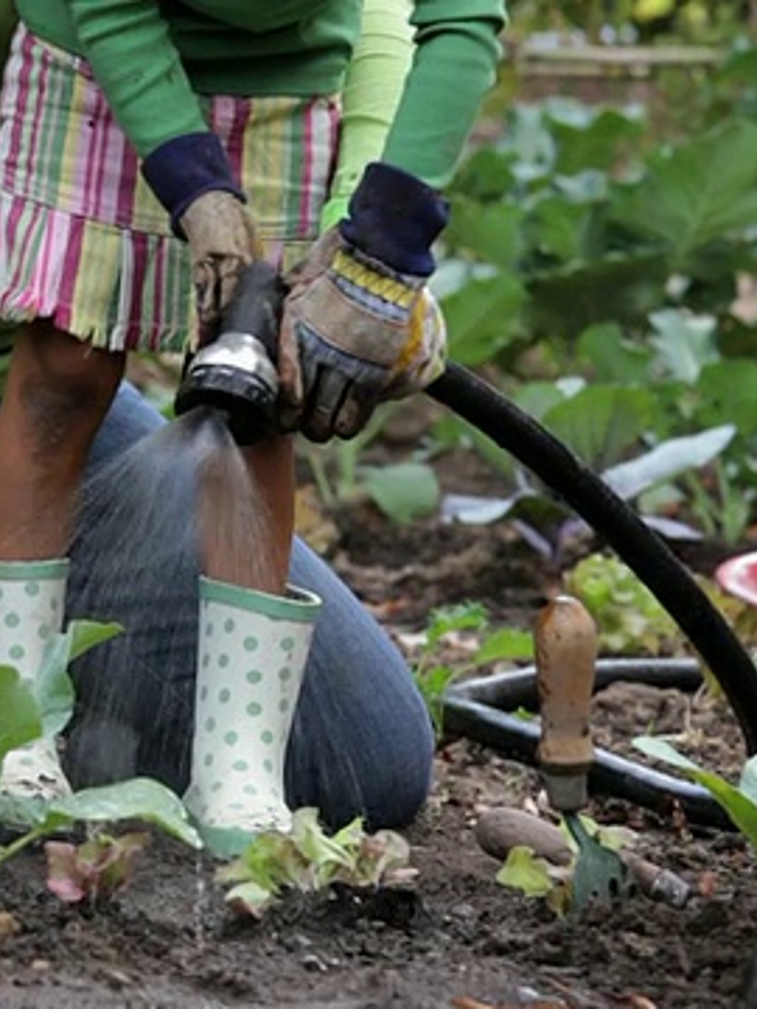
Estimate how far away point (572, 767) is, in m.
4.17
